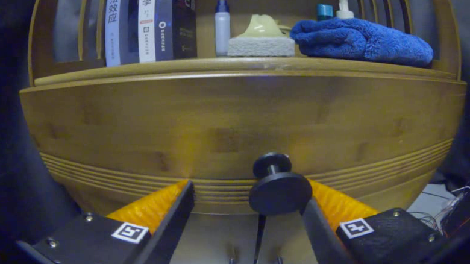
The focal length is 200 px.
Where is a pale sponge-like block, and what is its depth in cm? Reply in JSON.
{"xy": [245, 47], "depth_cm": 18.5}
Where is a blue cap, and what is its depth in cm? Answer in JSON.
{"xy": [323, 8], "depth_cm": 36.1}
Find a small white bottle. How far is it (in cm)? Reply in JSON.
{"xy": [221, 11], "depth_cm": 34.6}
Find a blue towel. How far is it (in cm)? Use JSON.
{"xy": [355, 39], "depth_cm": 16.4}
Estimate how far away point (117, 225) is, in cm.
6.4
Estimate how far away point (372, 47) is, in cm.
15.3
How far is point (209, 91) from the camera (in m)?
0.125
